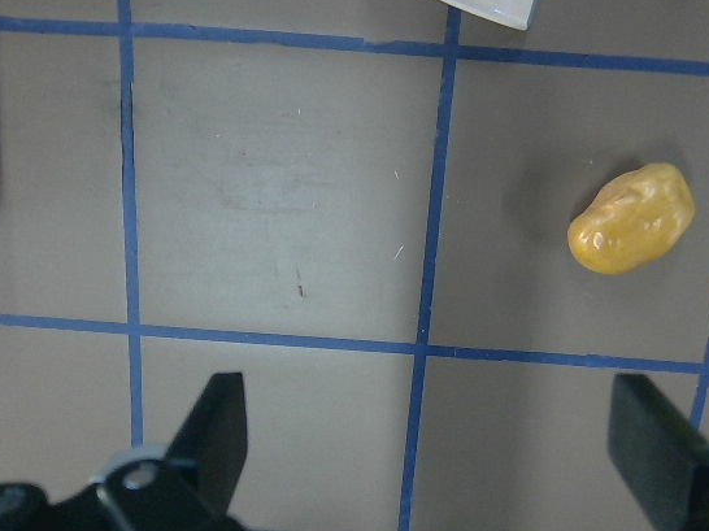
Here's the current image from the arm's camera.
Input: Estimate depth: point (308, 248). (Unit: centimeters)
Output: 47.6
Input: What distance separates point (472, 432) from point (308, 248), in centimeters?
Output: 20.6
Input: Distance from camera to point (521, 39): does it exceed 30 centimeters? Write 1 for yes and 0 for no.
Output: 1
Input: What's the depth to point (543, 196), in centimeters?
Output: 46.4
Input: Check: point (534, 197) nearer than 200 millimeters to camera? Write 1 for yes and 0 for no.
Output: 0
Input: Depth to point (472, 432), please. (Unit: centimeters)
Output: 50.3
